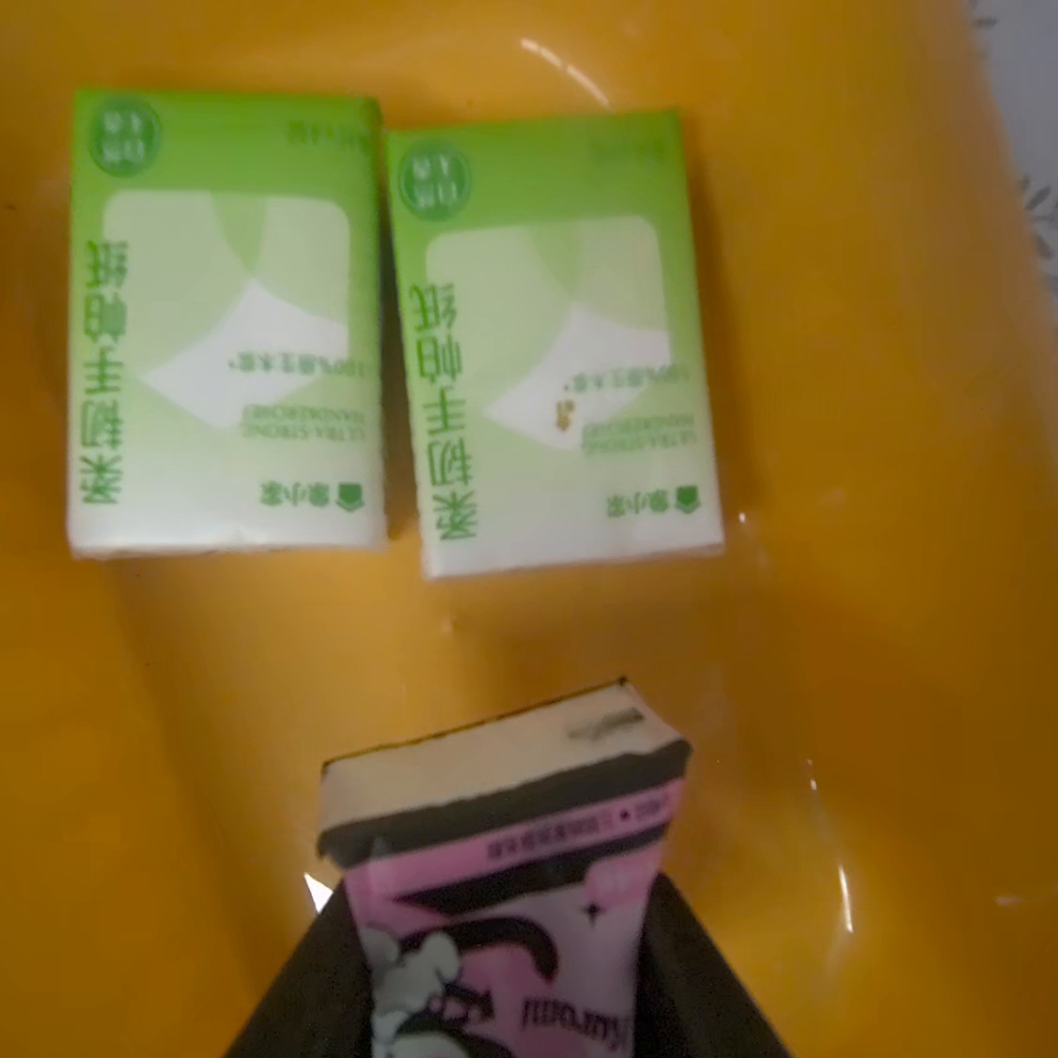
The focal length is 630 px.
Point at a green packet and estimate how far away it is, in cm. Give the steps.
Position in the image: (225, 194)
Edges: (70, 323), (379, 318)
Apparent span = sqrt((379 - 70)^2 + (323 - 318)^2) = 309 px
Real span ≈ 4.9 cm
Distance = focal length * real span / apparent span = 630 * 4.9 / 309 = 10.0 cm
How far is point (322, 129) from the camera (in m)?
0.105
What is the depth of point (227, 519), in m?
0.103
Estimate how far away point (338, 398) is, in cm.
10.5
